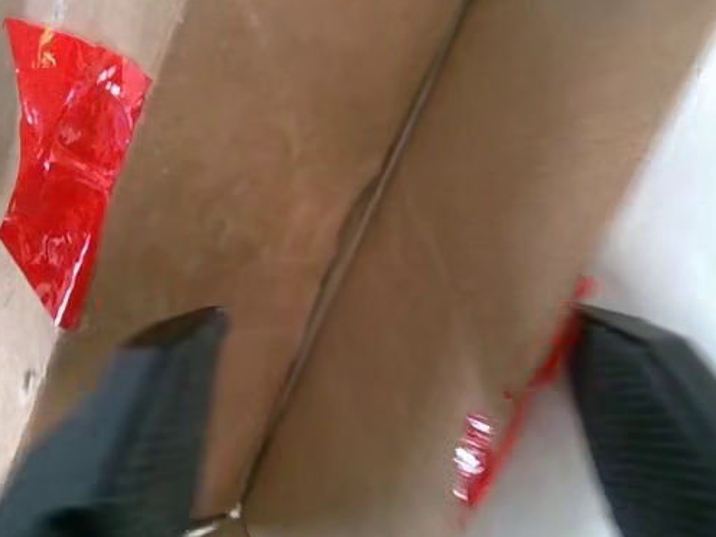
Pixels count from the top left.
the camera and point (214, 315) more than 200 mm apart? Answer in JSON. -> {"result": false}
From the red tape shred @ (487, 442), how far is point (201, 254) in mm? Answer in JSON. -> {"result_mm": 60}
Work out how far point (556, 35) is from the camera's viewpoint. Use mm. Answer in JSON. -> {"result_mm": 103}
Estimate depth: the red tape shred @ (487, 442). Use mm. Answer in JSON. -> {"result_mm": 93}
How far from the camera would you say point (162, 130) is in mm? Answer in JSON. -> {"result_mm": 90}
